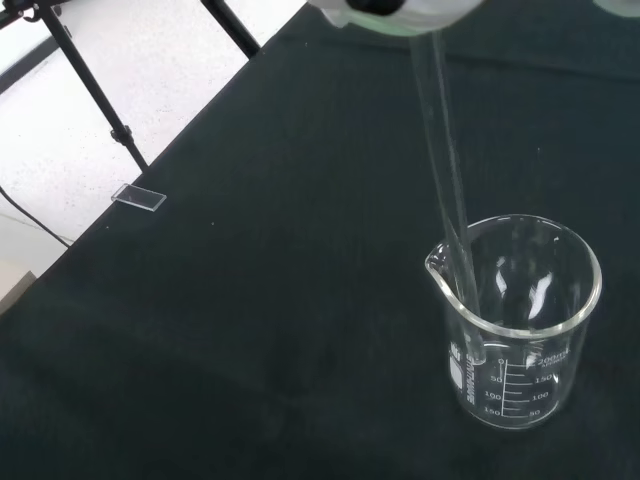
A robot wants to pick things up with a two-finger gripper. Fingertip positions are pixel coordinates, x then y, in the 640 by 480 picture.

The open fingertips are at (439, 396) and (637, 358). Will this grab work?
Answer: No

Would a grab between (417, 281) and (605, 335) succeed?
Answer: Yes

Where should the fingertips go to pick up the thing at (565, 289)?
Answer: [[411, 297], [609, 318]]

